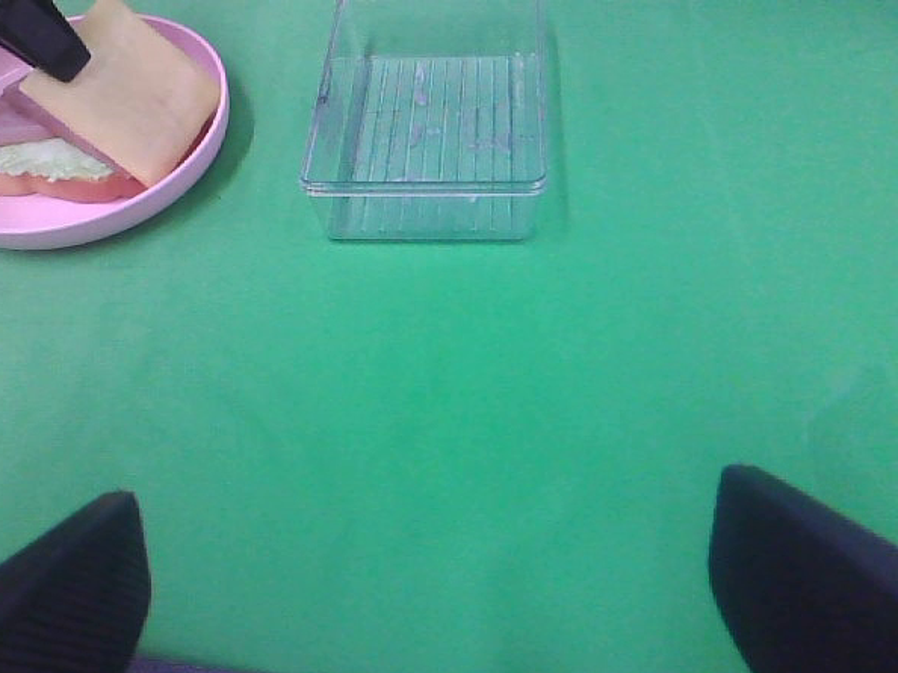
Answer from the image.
How far is the plate at (12,223) laterally from where the fingertips are (centimetres)? Answer in a sentence. -> The side-to-side move that centers the gripper on the plate at (12,223) is 23.0 cm left.
What's the forward offset of the plate at (12,223) from the fingertips along the tool axis (centimetres)? Answer in a sentence. -> The approach depth from the fingertips to the plate at (12,223) is about 34.9 cm.
